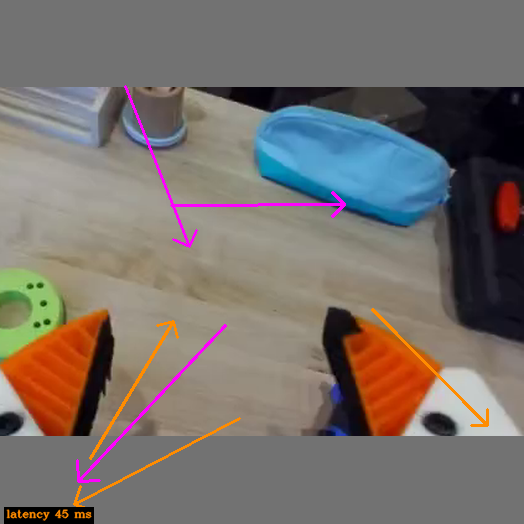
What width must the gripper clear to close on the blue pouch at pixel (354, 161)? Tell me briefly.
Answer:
The blue pouch at pixel (354, 161) is roughly 4.1 inches across.
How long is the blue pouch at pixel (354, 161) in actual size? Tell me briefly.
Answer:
End to end, the blue pouch at pixel (354, 161) spans about 9.5 inches.
